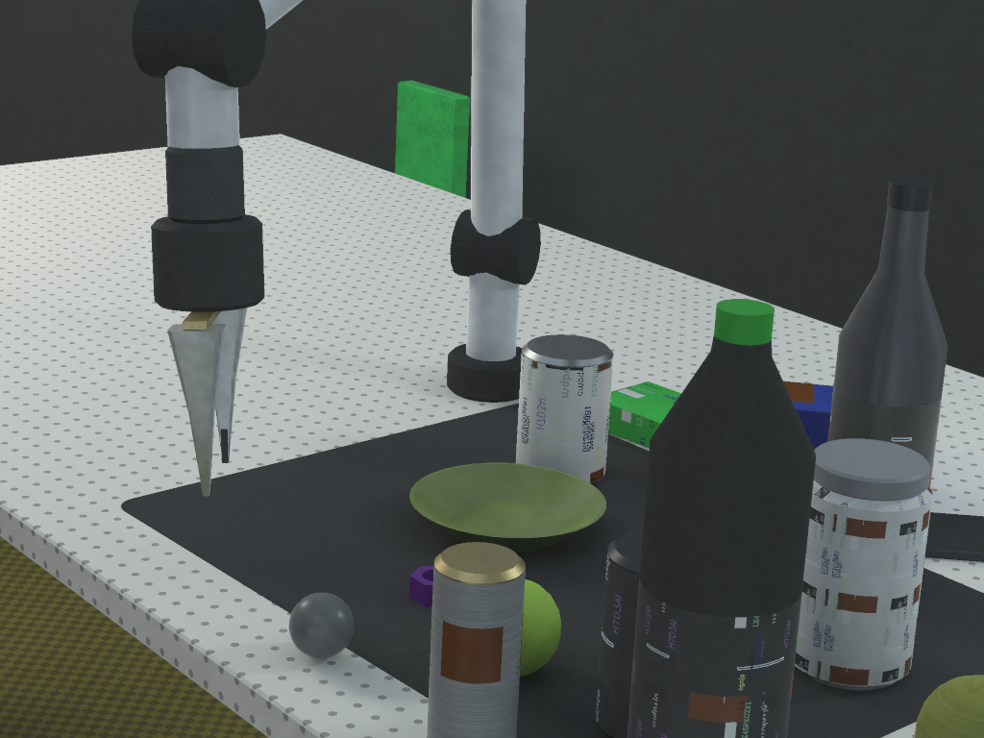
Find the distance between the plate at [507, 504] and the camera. approx. 1.58m
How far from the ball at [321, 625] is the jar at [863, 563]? approx. 0.35m
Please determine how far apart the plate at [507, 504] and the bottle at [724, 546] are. approx. 0.55m
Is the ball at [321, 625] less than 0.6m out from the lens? no
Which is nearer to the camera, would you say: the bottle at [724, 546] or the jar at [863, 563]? the bottle
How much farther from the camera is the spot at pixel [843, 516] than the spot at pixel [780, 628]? approx. 0.21m
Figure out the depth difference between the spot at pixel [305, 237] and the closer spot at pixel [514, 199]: approx. 0.55m
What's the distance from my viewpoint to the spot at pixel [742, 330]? approx. 1.03m
